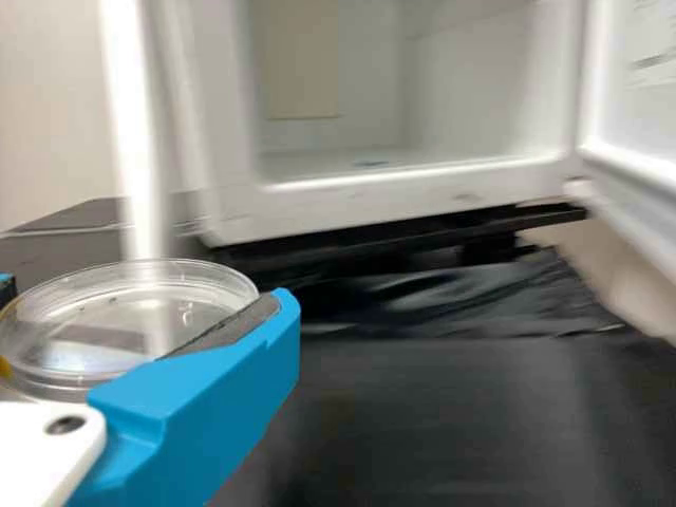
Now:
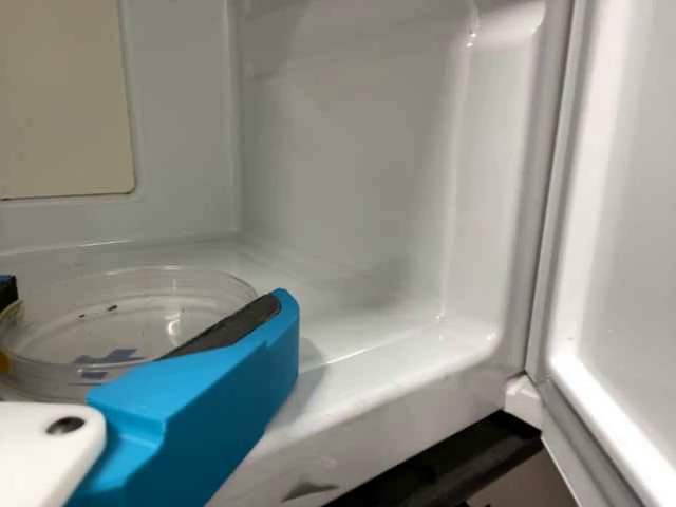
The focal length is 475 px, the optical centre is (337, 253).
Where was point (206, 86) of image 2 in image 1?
[384, 90]
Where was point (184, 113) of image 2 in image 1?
[370, 107]
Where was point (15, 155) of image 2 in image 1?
[283, 129]
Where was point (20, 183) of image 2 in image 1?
[283, 145]
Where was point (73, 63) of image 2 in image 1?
[317, 78]
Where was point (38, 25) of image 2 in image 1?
[303, 57]
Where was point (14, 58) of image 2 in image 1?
[289, 75]
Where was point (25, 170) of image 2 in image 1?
[287, 137]
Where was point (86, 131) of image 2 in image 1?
[318, 116]
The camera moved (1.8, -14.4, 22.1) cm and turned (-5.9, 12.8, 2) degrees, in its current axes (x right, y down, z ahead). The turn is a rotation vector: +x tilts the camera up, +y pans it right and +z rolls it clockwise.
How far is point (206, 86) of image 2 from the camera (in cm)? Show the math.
Match in image 1: (384, 90)
Lens distortion: small
Corrected for the turn = (384, 90) rotated by (5.9, -12.8, -2) degrees = (270, 32)
Shift in x = 270 - 206 = 64 px
Pixels from centre = 270 - 337 = -67 px
Depth = (focal length · move right - pixels from centre · move ahead) / shift = (475 · 1.8 - (-67) · 22.1) / 64 = (855 - (-1480.7)) / 64 = 2335.7 / 64 = 36.5 cm
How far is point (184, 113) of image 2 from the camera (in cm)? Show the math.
Match in image 1: (370, 107)
Lens distortion: small
Corrected for the turn = (370, 107) rotated by (5.9, -12.8, -2) degrees = (256, 50)
Shift in x = 256 - 184 = 72 px
Pixels from centre = 256 - 337 = -81 px
Depth = (focal length · move right - pixels from centre · move ahead) / shift = (475 · 1.8 - (-81) · 22.1) / 72 = (855 - (-1790.1)) / 72 = 2645.1 / 72 = 36.7 cm
